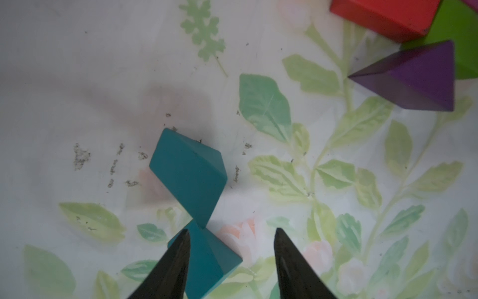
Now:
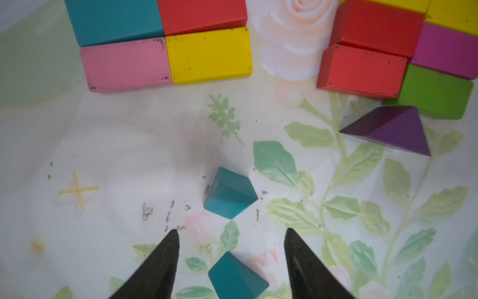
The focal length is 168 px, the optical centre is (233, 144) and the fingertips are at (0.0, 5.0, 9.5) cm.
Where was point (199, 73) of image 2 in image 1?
out of view
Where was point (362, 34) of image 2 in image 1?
out of view
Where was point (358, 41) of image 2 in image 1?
out of view
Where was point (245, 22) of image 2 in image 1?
out of view
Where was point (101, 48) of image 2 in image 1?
out of view
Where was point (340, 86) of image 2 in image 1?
[364, 4]
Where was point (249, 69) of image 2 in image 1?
out of view
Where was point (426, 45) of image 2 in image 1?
out of view
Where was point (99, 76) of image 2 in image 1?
out of view
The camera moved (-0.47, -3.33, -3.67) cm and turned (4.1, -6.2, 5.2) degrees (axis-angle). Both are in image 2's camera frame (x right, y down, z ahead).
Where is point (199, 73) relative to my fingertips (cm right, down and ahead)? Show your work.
In image 1: out of view, so can't triangulate
Depth ≈ 12.3 cm
Right of the camera ≈ -2.5 cm
Down from the camera ≈ -4.9 cm
From the fingertips = (right, down, depth) - fingertips = (-2.5, -4.9, 12.3) - (0.0, 5.0, 9.5) = (-2.5, -9.9, 2.8) cm
Between the fingers? no
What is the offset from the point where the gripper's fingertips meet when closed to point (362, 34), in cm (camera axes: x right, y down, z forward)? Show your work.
In image 1: out of view, so can't triangulate
Depth ≈ 12.6 cm
Right of the camera ≈ 9.7 cm
Down from the camera ≈ -7.8 cm
From the fingertips = (right, down, depth) - fingertips = (9.7, -7.8, 12.6) - (0.0, 5.0, 9.5) = (9.7, -12.8, 3.1) cm
Between the fingers? no
